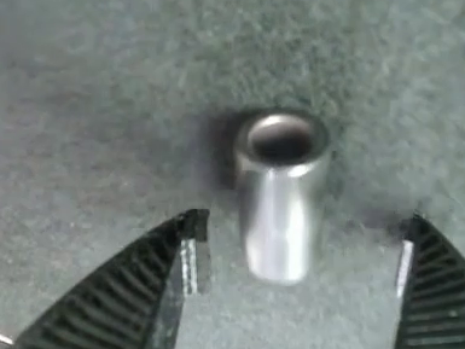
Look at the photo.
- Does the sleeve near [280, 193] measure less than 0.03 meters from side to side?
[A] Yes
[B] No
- [A]
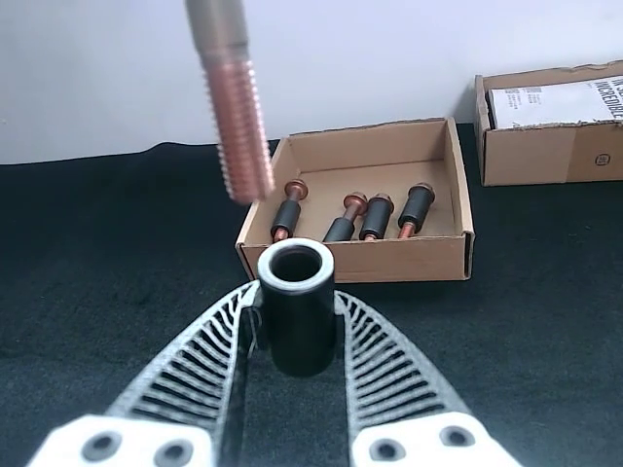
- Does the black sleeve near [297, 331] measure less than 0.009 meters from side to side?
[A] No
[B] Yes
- [A]
